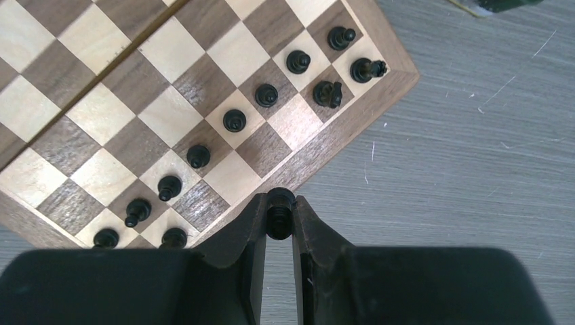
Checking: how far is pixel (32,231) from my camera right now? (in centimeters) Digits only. 19.5
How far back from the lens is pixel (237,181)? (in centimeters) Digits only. 21.5
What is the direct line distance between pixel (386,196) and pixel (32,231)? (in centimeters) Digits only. 27.6
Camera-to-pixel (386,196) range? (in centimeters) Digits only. 27.2
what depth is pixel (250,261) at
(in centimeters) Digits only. 7.6
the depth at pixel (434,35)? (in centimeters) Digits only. 24.2
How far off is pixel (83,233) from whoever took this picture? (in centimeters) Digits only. 20.2
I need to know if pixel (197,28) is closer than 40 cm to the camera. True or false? True
